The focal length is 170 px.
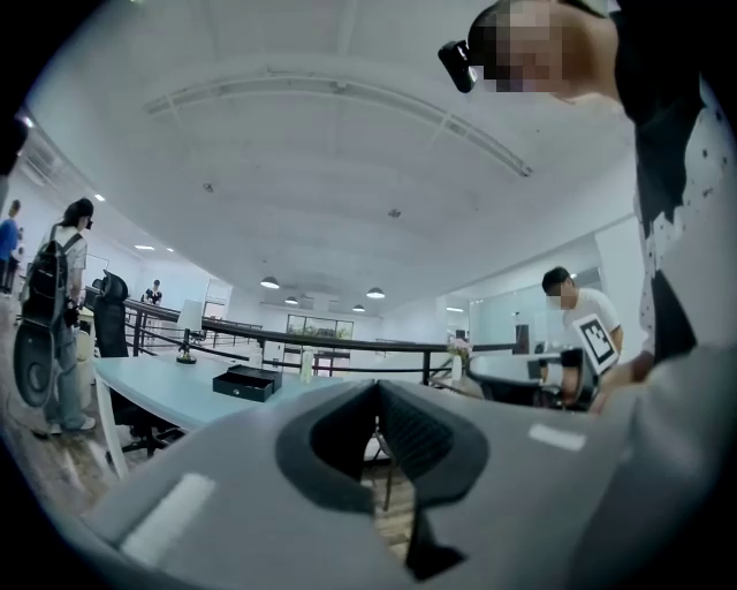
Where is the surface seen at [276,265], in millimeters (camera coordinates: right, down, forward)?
(-3218, -1018, 5459)

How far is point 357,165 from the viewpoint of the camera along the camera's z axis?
242.8cm

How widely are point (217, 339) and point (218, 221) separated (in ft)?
11.255

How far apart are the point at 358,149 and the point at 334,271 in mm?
4096

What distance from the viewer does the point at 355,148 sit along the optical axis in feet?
7.030

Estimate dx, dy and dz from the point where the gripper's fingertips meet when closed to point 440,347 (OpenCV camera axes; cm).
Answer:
(64.6, 44.1, 144.1)

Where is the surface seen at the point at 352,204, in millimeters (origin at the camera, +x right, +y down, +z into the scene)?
(-373, -1834, 3259)

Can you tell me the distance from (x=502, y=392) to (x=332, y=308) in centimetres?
699.4

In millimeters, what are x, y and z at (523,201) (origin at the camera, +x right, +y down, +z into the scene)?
(2694, -1678, 2274)

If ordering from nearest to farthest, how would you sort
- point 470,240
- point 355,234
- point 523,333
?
point 523,333
point 470,240
point 355,234

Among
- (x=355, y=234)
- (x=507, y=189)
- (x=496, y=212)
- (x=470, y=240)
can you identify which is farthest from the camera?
(x=355, y=234)

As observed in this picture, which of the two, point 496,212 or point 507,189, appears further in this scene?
point 496,212

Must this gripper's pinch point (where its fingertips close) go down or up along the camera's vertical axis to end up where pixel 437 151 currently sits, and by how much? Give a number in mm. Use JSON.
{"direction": "up", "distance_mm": 2188}

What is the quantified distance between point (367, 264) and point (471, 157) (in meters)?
3.963

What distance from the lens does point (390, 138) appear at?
197.1cm

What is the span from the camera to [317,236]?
4330mm

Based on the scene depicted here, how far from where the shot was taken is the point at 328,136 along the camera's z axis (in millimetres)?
1958

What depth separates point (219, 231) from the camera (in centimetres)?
327.1

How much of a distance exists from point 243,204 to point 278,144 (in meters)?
1.856

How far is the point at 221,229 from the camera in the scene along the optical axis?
3.316m

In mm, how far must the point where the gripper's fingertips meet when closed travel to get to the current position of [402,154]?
3060

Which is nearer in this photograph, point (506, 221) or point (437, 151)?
point (437, 151)

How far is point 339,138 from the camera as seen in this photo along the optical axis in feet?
6.554

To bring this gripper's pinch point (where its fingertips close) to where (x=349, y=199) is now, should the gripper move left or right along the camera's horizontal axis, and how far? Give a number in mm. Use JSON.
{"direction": "left", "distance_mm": 439}

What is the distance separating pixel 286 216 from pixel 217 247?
1.951m

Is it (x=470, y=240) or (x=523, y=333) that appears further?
(x=470, y=240)

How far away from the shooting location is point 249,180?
2.566m
